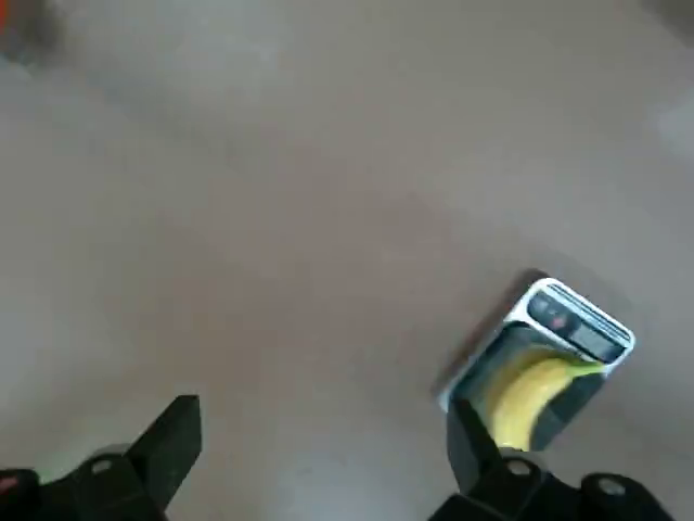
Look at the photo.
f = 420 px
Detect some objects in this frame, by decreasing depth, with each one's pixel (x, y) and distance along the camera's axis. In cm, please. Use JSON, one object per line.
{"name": "yellow banana", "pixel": [502, 376], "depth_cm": 49.2}
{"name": "digital kitchen scale", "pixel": [543, 314], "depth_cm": 48.4}
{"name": "yellow banana", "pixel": [566, 364], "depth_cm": 47.5}

